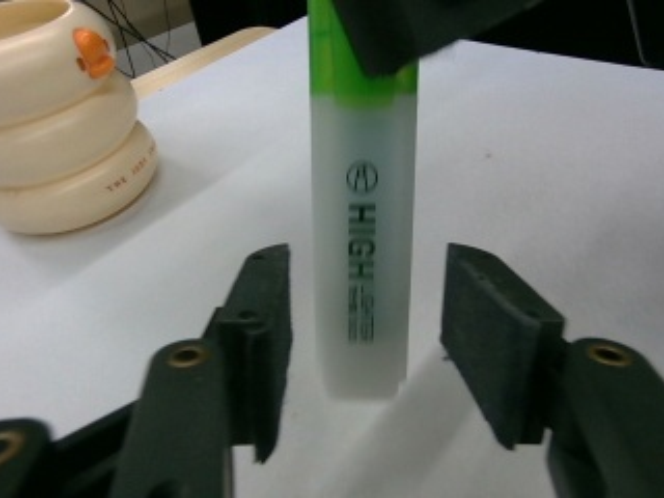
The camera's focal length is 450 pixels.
<question>I want to know how far the highlighter near (362, 239) is from the surface at (61, 32). Measure in mm.</question>
<answer>roughly 185 mm</answer>
<question>Is it the surface at (472, 67) or the surface at (303, 418) that's closer to the camera?</question>
<answer>the surface at (303, 418)</answer>
<question>Which is closer to where the photo was taken from, the highlighter near (362, 239) or the surface at (515, 158)?</question>
<answer>the highlighter near (362, 239)</answer>
<question>What is the distance between the camera and the surface at (61, 32)? Measure in mm.</question>
<answer>roughly 202 mm</answer>
<question>Need depth of the surface at (550, 289) from the camera. Measure in mm.</question>
<answer>roughly 197 mm</answer>
